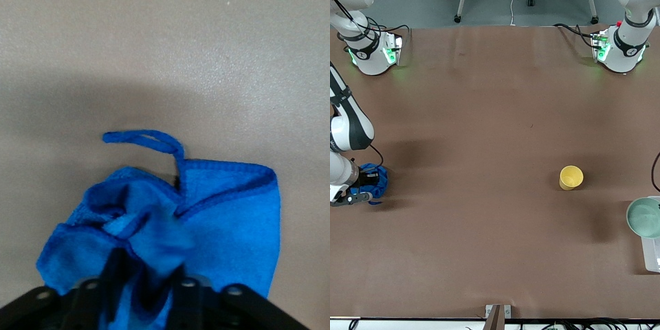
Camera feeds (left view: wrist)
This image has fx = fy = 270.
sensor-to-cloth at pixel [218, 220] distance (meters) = 0.149
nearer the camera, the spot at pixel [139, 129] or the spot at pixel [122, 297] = spot at pixel [122, 297]
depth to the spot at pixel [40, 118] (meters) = 0.155
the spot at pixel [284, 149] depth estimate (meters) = 0.158
